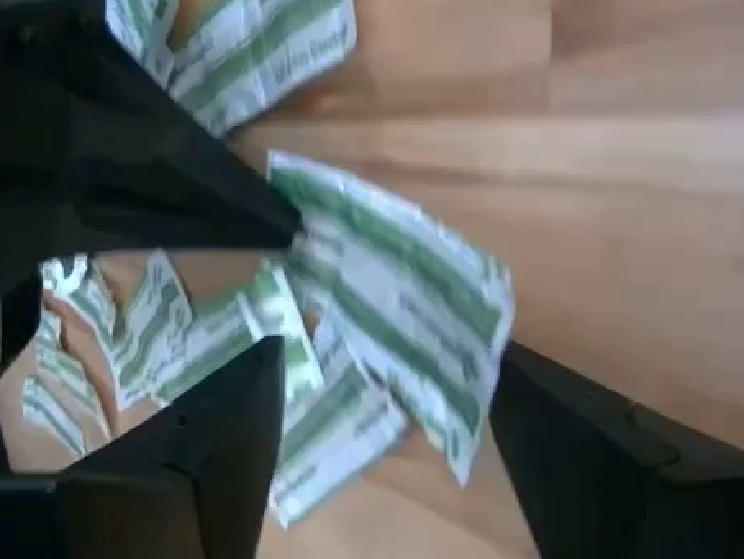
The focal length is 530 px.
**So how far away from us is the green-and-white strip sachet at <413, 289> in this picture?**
About 5 inches from the camera.

